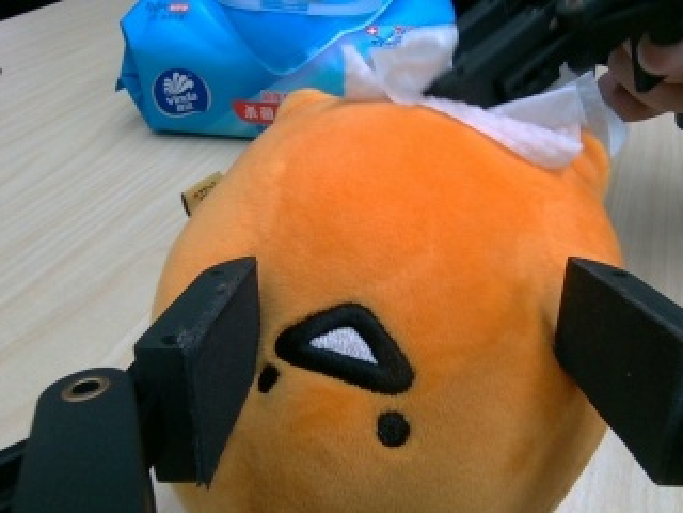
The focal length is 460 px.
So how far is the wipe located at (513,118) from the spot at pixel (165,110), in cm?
Approx. 23.0 centimetres.
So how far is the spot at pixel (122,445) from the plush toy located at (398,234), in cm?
Approx. 7.0 centimetres.
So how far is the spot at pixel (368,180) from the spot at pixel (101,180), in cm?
Approx. 22.0 centimetres.
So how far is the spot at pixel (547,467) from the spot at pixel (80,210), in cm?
Approx. 25.3 centimetres.
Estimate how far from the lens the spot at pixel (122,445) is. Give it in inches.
Approx. 2.1 inches.
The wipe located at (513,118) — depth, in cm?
Approx. 12.5 centimetres.
